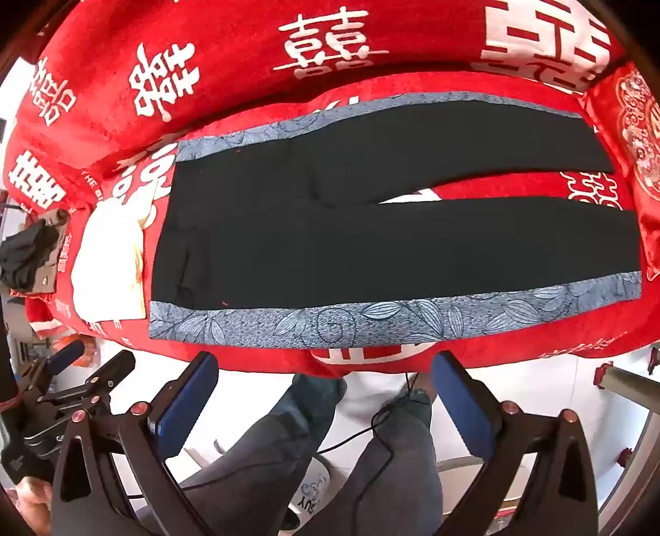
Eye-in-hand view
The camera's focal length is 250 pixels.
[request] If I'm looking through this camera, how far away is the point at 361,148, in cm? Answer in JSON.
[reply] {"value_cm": 32.5}
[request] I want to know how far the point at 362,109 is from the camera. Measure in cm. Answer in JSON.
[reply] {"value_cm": 33.9}
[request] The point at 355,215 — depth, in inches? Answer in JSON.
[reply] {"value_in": 12.4}
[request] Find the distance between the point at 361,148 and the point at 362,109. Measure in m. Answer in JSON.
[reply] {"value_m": 0.086}
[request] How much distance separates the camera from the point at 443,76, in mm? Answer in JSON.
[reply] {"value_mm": 317}
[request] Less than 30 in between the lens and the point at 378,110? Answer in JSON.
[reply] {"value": true}
